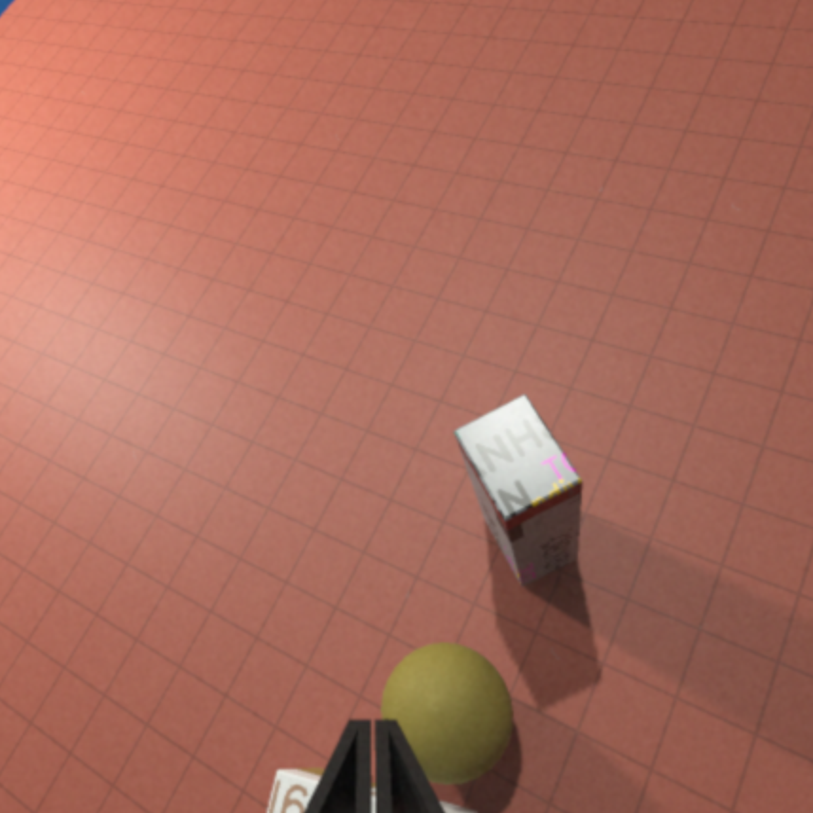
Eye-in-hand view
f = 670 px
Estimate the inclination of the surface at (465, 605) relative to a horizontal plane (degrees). about 0°
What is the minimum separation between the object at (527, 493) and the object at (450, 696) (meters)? about 0.03 metres
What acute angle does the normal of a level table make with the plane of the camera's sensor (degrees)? about 60°
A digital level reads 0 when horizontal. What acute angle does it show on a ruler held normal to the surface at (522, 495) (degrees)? about 88°
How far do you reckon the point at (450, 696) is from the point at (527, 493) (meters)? about 0.08 metres
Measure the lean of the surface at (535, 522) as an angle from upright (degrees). about 0°
